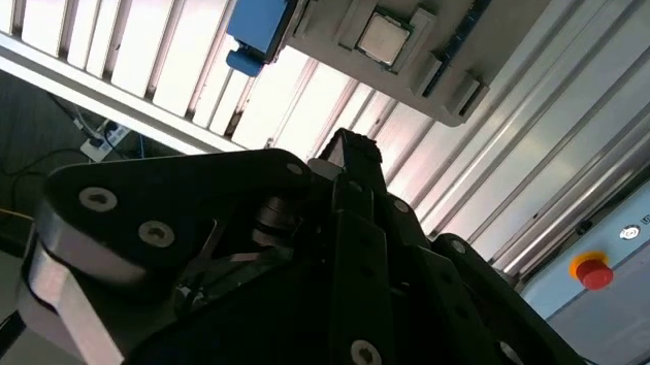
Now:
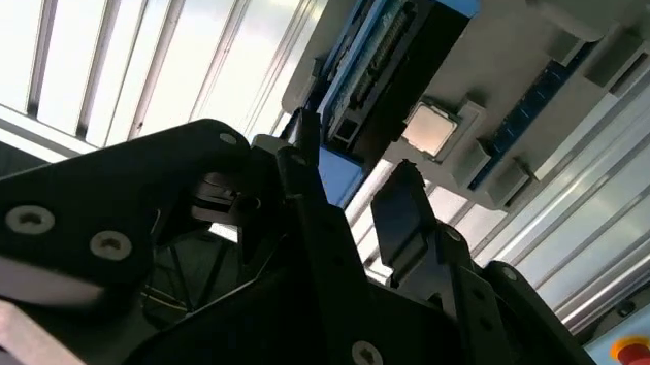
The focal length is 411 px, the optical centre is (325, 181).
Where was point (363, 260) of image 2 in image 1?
hidden
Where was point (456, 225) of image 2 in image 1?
[417, 149]
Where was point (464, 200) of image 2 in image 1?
[424, 117]
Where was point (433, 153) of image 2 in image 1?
[389, 62]
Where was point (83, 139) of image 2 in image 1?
[65, 61]
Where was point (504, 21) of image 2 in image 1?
out of view
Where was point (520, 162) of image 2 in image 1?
[473, 74]
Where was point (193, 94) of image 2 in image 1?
[165, 12]
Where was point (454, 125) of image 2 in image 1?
[407, 33]
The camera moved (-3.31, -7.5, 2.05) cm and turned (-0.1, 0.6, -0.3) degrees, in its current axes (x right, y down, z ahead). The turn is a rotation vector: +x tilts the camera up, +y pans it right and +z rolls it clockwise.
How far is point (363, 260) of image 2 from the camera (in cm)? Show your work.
In image 1: hidden, so can't triangulate
Depth by eye ≈ 39.5 cm
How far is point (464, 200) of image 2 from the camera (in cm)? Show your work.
In image 1: (424, 117)
Lens distortion: small
Corrected for the turn = (424, 117) rotated by (0.1, -0.6, 0.3) degrees = (420, 117)
Disparity in y = 117 - 200 = -83 px
Pixels from centre = 117 - 181 = -64 px
Depth = (focal length × move down - pixels from centre × move ahead) / disparity = (411 × (-7.5) - (-64) × 2.05) / (-83) = (-3082.5 - (-131.2)) / (-83) = -2951.3 / (-83) = 35.6 cm
